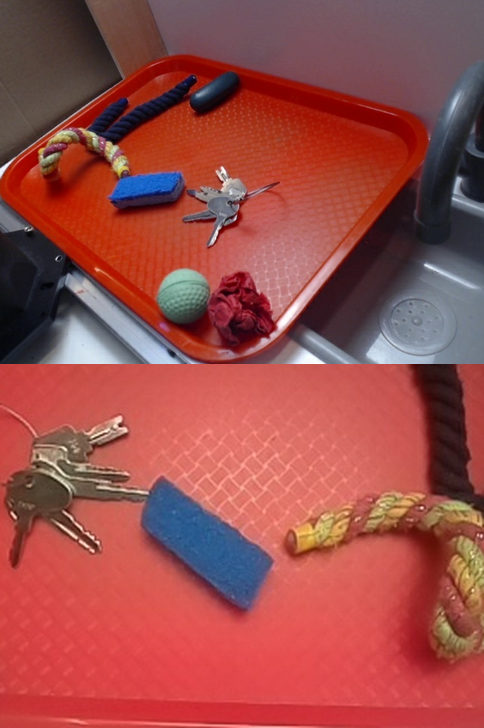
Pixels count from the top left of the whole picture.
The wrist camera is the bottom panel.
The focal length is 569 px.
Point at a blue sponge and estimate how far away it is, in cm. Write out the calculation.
Location: (208, 539)
Edges: (186, 567), (221, 520)
Apparent span = √((221 − 186)² + (567 − 520)²) = 59 px
Actual span ≈ 2.9 cm
Distance = focal length × actual span / apparent span = 569 × 2.9 / 59 = 28.0 cm
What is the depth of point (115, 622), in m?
0.290
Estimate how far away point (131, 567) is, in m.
0.292
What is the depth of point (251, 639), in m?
0.288
